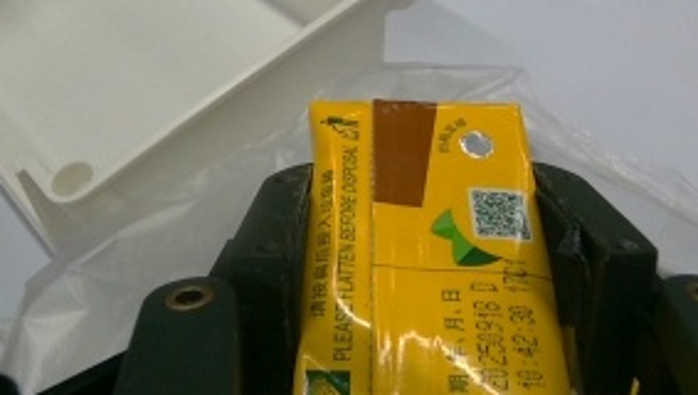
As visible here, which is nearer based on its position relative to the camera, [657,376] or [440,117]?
[657,376]

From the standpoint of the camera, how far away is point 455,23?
33.9 centimetres

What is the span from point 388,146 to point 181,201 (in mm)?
133

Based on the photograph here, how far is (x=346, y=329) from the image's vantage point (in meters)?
0.081

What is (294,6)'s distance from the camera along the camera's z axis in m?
0.350

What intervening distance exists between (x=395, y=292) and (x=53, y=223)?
178mm

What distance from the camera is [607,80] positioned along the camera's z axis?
0.980 feet

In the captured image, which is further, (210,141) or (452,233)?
(210,141)

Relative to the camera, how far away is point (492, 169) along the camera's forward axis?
97 mm

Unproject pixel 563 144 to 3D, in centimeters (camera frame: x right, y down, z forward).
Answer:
(11.3, -2.8, 27.5)

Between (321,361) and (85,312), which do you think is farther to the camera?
(85,312)

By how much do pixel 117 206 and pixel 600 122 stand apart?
0.240m

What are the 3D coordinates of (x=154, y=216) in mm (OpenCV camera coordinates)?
(-73, 7, 208)

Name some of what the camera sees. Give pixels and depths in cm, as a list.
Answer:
- yellow drink carton (422, 265): 8.7 cm
- white bin (112, 30): 37.2 cm

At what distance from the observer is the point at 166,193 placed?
0.216 metres

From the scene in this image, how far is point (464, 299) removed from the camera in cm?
8.3

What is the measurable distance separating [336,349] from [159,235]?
0.147m

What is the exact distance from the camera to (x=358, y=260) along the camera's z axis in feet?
0.287
